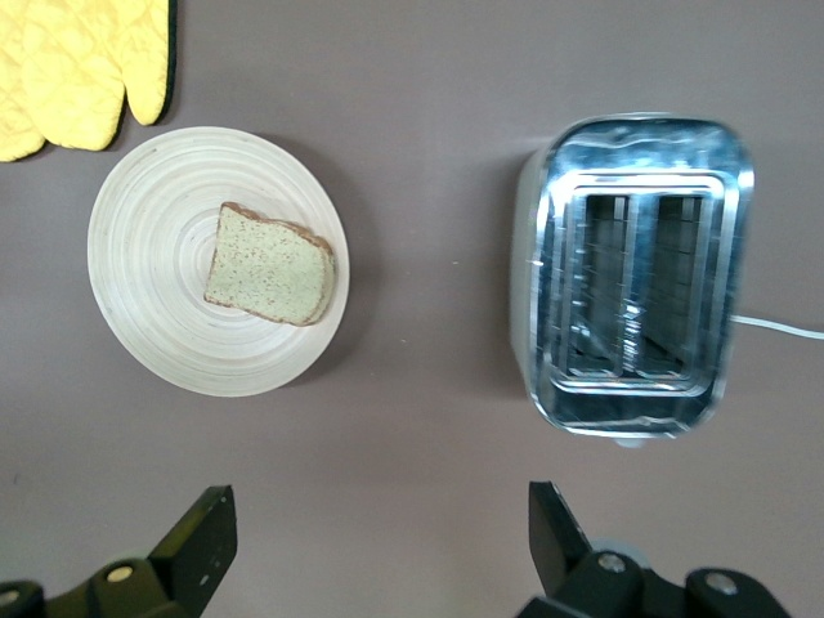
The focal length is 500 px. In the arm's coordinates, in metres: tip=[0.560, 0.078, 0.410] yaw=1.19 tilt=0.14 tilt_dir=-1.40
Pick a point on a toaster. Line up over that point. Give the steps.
Toaster: at (627, 232)
Where the gripper would land: (446, 293)
Offset right in the picture ≈ 0.144 m
Offset up in the picture ≈ 0.075 m
Picture right, in the arm's axes = (cos(yaw), sin(yaw)) = (cos(1.19), sin(1.19)) = (0.372, 0.928)
Picture up, in the arm's axes = (-sin(yaw), cos(yaw)) = (-0.928, 0.372)
Move = offset right · picture right + offset up · picture up = 0.144 · (0.372, 0.928) + 0.075 · (-0.928, 0.372) = (-0.016, 0.162) m
Target = tip + move = (0.560, 0.078) + (-0.016, 0.162) = (0.544, 0.240) m
Distance to move = √((-0.016)² + 0.162²) = 0.163 m
Lined up before the move (within 0.02 m)? 0.163 ≥ 0.02, so no
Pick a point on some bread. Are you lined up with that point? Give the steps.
Bread: at (273, 269)
Where the gripper would land: (446, 293)
Offset right in the picture ≈ -0.188 m
Offset up in the picture ≈ 0.031 m
Picture right, in the arm's axes = (cos(yaw), sin(yaw)) = (cos(1.19), sin(1.19)) = (0.372, 0.928)
Picture up, in the arm's axes = (-sin(yaw), cos(yaw)) = (-0.928, 0.372)
Move = offset right · picture right + offset up · picture up = -0.188 · (0.372, 0.928) + 0.031 · (-0.928, 0.372) = (-0.099, -0.163) m
Target = tip + move = (0.560, 0.078) + (-0.099, -0.163) = (0.461, -0.085) m
Distance to move = √((-0.099)² + (-0.163)²) = 0.191 m
Lined up (within 0.02 m)? 0.191 ≥ 0.02, so no
